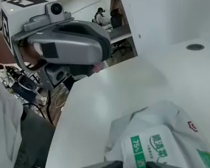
The distance from the camera to the spot at (181,101) is 182 millimeters.
For the pack at (163,140) versus the spot at (99,92), closer to the camera is the pack at (163,140).
Relative to the camera, the spot at (206,101) sits at a depth of 151 millimeters.
The spot at (184,135) lies at a distance from the spot at (205,73) of about 202 millimeters.
Going straight from the pack at (163,140) to the spot at (99,92) covers 264 millimeters.
